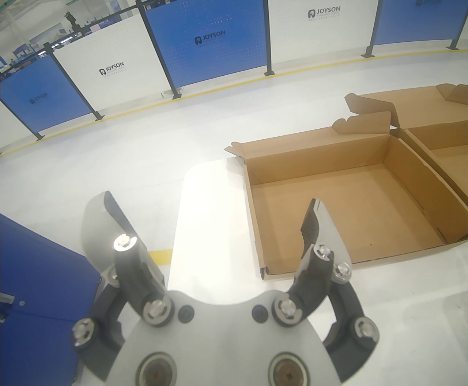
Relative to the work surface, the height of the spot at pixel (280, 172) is 0.8 inches.
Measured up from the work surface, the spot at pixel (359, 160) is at 0.7 inches.
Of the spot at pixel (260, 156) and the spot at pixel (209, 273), the spot at pixel (260, 156) is higher.
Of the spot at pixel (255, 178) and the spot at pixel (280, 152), the spot at pixel (280, 152) is higher.
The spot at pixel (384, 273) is 0.0 inches above the work surface.
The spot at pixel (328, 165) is 0.7 inches above the work surface.
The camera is 12.4 inches above the work surface.
